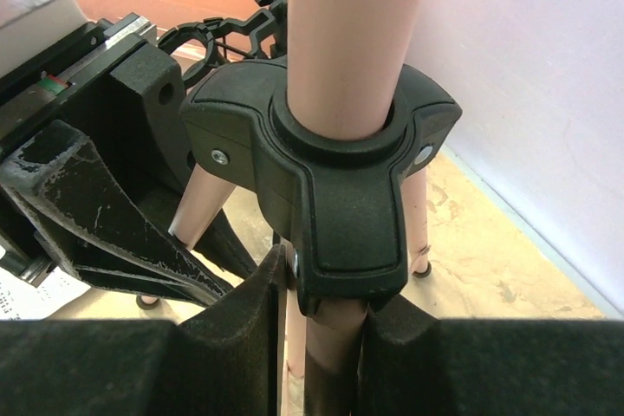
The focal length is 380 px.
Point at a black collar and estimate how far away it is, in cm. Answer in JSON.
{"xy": [334, 199], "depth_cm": 8.5}
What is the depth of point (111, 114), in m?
0.128
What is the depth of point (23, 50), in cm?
10.2
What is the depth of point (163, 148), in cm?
13.6
